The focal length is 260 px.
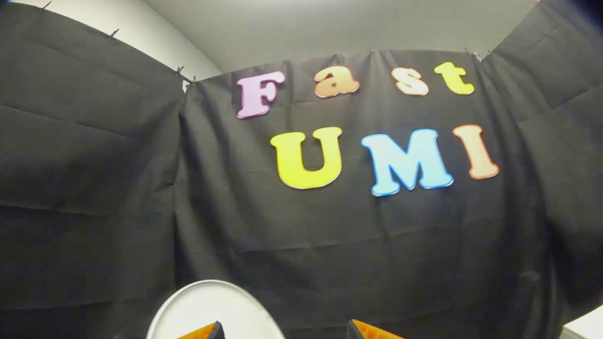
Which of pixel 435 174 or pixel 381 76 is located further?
pixel 381 76

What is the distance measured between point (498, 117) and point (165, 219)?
1640 mm

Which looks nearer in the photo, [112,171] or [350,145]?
[112,171]

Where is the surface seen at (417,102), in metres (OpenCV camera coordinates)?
(0.545, -0.387, 1.132)

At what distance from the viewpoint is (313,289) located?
837 millimetres

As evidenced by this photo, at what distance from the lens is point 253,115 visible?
122.3 centimetres

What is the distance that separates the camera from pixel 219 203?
1.012 m

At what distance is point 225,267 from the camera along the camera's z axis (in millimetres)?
915

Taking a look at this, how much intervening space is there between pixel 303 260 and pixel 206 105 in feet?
3.286

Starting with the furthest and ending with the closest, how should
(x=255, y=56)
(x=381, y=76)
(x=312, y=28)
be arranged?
(x=255, y=56), (x=312, y=28), (x=381, y=76)

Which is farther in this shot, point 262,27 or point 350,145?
point 262,27

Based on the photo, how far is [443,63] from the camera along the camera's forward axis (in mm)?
1233

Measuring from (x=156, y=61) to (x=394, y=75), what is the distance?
1.266 meters

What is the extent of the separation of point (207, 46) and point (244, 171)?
1685mm

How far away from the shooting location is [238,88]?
1323 mm

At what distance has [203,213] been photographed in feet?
3.326

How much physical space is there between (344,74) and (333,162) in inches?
23.06

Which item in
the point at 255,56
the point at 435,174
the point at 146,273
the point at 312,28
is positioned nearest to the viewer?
the point at 146,273

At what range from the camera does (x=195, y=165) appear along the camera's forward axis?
110.2 cm

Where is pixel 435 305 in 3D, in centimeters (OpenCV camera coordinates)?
(50.9, 54.6, 74.3)

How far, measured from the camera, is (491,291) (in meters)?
0.722

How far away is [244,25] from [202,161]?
60.01 inches

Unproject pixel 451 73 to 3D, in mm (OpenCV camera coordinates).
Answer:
(818, -651, 1191)
